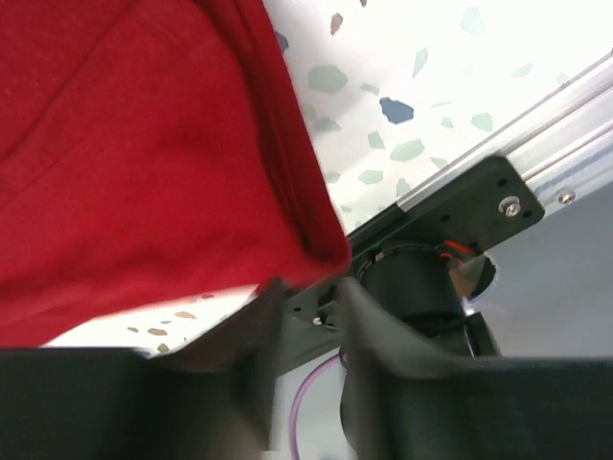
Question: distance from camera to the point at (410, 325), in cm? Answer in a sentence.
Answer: The photo places the point at (410, 325) at a depth of 22.9 cm.

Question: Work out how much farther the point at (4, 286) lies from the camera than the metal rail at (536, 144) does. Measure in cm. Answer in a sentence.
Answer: In this image, the point at (4, 286) is behind the metal rail at (536, 144) by roughly 4.9 cm.

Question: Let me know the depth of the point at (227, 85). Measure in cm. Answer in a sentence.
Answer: From the viewpoint of this photo, the point at (227, 85) is 17.9 cm away.

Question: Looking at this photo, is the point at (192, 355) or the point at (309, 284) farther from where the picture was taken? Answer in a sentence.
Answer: Out of the point at (192, 355) and the point at (309, 284), the one further from the camera is the point at (309, 284).

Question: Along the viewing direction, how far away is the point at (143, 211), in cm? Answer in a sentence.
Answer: The z-distance from the camera to the point at (143, 211) is 23.3 cm.

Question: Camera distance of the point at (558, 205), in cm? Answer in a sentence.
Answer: From the viewpoint of this photo, the point at (558, 205) is 25.4 cm away.

